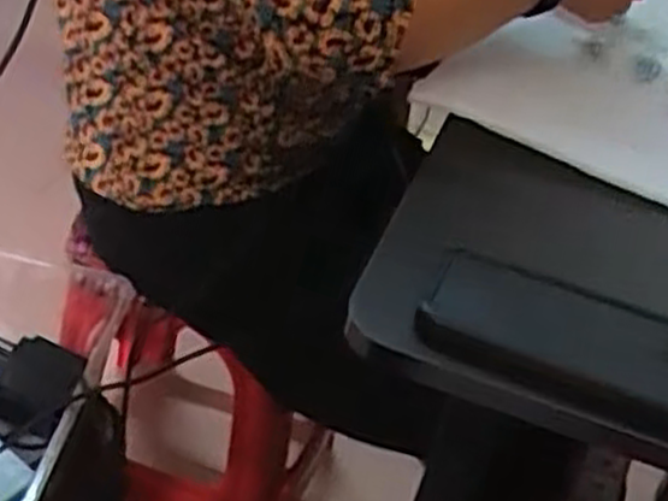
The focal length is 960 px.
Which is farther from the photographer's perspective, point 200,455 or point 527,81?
point 200,455

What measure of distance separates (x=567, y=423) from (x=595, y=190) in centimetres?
22.8

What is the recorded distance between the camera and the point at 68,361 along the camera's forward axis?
920 millimetres

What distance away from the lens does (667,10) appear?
0.984 m

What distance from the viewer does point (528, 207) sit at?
0.654m

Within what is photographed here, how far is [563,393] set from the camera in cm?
47.5

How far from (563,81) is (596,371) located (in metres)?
0.342

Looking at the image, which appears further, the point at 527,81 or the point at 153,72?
the point at 153,72

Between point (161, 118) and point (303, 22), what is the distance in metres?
0.300

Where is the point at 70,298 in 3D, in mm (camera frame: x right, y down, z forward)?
(-289, 52, 1042)

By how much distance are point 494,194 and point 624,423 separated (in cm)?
23.1

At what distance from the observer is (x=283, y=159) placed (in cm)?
93.3

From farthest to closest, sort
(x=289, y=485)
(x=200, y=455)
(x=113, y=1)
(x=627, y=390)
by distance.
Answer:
(x=200, y=455) → (x=289, y=485) → (x=113, y=1) → (x=627, y=390)

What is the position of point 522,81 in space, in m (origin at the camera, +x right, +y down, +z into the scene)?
(0.144, -0.129, 0.735)

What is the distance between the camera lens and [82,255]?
41.10 inches

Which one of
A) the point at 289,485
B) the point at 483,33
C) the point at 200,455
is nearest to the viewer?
the point at 483,33

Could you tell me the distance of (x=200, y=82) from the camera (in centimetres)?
87.3

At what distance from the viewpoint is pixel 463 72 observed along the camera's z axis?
74.5 centimetres

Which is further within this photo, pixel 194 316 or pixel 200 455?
pixel 200 455

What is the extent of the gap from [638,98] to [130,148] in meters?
0.456

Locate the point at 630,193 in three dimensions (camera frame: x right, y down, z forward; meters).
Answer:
(0.201, -0.039, 0.657)

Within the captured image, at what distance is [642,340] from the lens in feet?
1.685

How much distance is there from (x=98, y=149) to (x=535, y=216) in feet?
1.514
